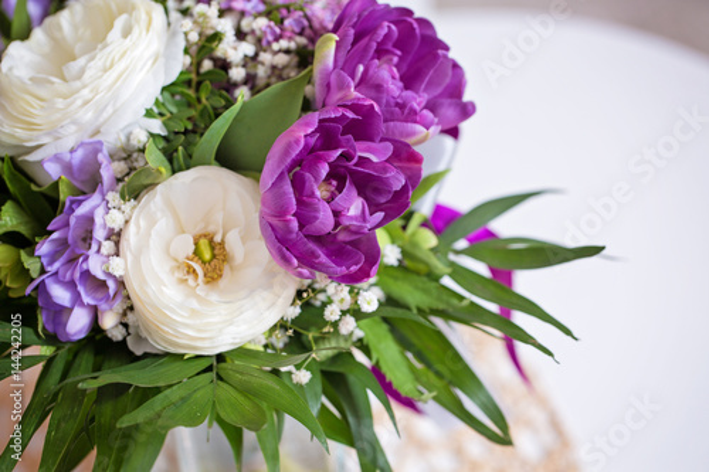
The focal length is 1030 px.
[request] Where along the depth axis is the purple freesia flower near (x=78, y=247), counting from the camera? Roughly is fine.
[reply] 32 centimeters
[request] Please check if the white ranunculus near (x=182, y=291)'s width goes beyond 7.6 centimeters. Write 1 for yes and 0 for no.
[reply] 0
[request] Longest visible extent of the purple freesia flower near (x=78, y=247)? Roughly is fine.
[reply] 6 centimeters
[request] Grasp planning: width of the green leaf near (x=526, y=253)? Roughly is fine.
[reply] 1 centimeter
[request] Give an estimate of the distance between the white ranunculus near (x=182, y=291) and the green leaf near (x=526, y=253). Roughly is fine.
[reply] 13 centimeters
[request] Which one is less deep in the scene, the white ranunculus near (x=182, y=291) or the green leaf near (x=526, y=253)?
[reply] the white ranunculus
